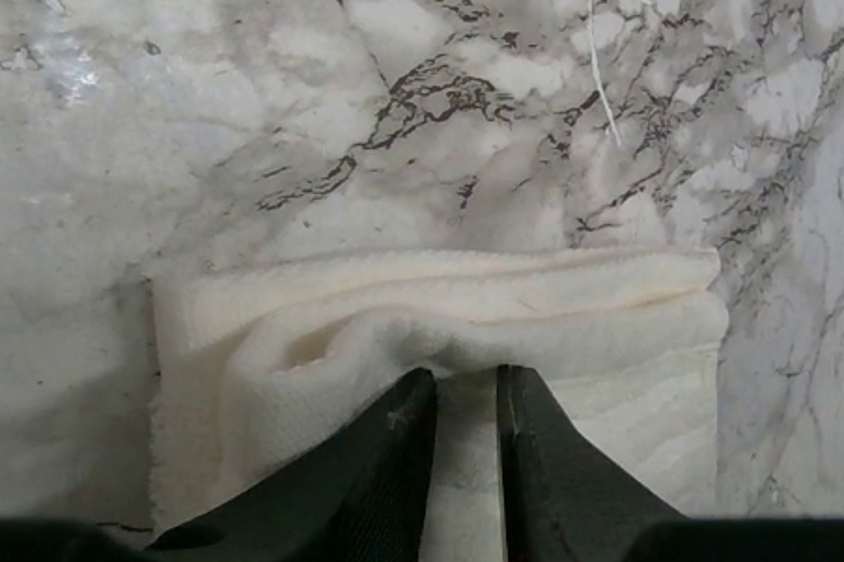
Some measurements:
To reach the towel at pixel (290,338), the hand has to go left.
